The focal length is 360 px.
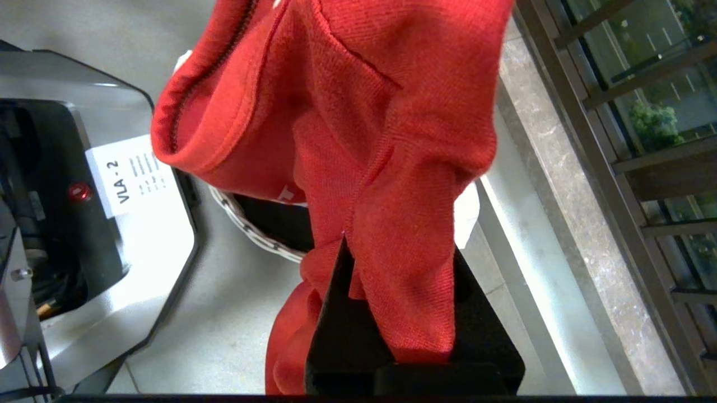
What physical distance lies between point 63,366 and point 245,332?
0.309m

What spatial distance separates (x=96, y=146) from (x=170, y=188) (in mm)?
112

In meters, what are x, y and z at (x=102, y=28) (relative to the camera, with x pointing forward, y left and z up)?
(0.727, 0.520, 0.348)

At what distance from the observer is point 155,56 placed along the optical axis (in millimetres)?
742

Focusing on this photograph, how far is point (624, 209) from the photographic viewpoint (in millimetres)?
637

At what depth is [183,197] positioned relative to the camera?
53.1 centimetres

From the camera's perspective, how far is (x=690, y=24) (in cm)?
52.7

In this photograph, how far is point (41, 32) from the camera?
0.697 m

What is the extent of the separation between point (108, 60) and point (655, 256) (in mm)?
1080

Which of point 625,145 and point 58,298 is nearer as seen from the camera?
point 58,298

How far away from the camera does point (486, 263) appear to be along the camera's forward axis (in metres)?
0.871

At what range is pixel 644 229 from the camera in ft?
2.040

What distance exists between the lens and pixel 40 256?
460mm

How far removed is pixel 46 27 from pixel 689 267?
124.7 cm

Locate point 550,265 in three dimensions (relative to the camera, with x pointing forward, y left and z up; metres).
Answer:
(0.760, -0.398, -0.135)

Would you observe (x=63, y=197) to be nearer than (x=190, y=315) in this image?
Yes

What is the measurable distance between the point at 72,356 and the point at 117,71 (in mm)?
543

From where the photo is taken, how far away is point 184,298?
0.707 metres

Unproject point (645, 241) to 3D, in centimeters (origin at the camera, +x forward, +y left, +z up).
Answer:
(62.3, -49.1, -7.0)

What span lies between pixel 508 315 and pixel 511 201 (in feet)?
0.925
